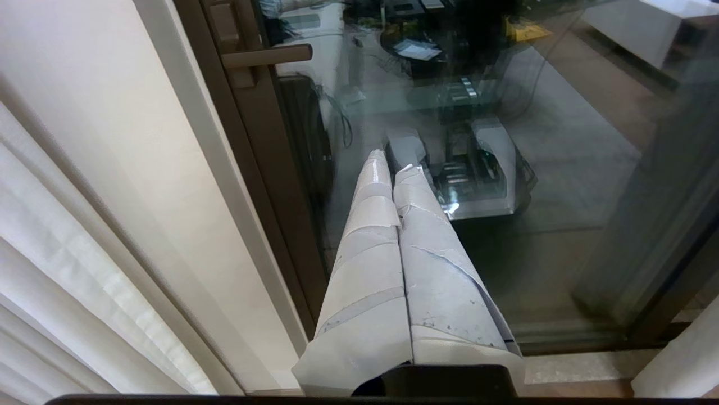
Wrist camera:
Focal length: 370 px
Q: What is the distance between the door handle at x=267, y=55 and the door sill at x=578, y=365, measured point to point? Round it. Don't use digits.
A: One hundred twenty-four centimetres.
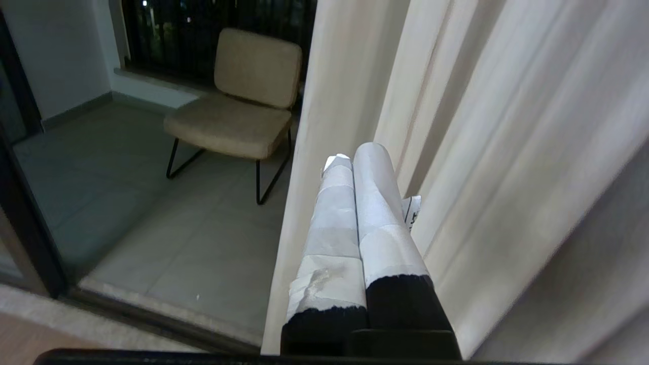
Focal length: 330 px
Q: What is the distance between the spot at pixel x=230, y=79 and the spot at pixel x=263, y=77, measured point to point? Round it. Don't use digits.
A: Twenty-two centimetres.
